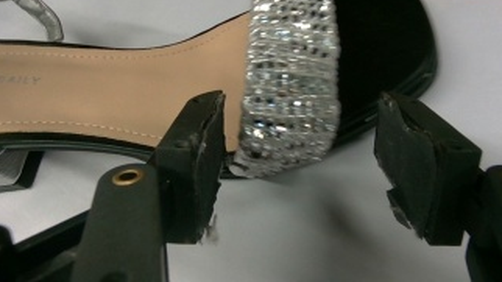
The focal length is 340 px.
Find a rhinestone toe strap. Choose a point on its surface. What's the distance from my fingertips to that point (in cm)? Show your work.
Where the fingertips would meet: pixel (297, 114), depth ≈ 11.2 cm
Rhinestone toe strap: pixel (292, 72), depth ≈ 10.8 cm
Forward = object depth - fingertip depth = 10.8 - 11.2 = -0.4 cm
Right of the fingertips ≈ -0.2 cm
Down from the fingertips ≈ -1.4 cm
Total distance = √(forward² + right² + down²) = √((-0.4)² + (-0.2)² + (-1.4)²) = 1.5 cm
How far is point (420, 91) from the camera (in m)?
0.13
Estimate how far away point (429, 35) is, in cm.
13.8
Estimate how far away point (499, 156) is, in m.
0.13
